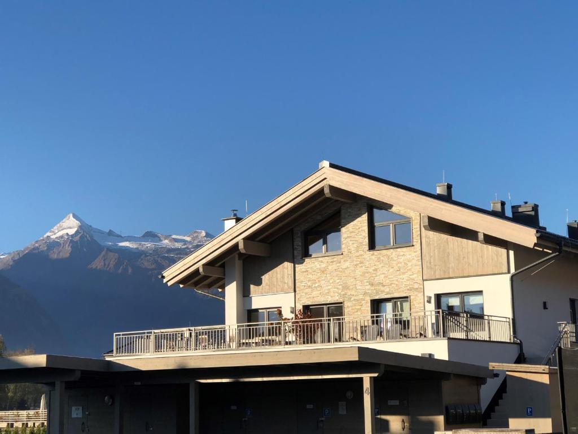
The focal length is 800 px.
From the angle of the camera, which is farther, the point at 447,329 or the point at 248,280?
the point at 248,280

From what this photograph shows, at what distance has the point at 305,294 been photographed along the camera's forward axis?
84.5ft

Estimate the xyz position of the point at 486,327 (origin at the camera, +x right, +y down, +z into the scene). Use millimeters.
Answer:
(5337, 2977, 21609)

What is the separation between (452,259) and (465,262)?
15.9 inches

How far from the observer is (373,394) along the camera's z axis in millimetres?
17812

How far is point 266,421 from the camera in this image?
2189 centimetres

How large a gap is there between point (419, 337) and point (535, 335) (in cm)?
404

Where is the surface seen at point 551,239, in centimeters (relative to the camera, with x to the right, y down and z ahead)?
(688, 60, 2102)

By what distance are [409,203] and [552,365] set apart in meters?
5.84

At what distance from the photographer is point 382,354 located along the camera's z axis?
16.7 meters

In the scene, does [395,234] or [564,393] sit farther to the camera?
[395,234]

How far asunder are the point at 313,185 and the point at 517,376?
829cm

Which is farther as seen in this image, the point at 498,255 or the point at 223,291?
the point at 223,291

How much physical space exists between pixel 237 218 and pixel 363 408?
10419 mm

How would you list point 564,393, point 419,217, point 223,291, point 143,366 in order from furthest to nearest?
point 223,291 → point 419,217 → point 143,366 → point 564,393

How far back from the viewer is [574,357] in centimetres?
584

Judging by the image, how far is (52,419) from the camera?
18703 mm

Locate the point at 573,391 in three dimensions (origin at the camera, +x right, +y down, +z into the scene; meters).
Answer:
(2.05, 1.25, 5.77)

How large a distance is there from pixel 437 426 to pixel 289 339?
5.91 meters

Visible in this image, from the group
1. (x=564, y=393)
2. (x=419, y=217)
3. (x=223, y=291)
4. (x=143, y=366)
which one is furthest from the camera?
(x=223, y=291)

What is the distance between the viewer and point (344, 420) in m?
20.7

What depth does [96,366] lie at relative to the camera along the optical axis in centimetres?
1934

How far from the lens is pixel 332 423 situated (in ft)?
68.5
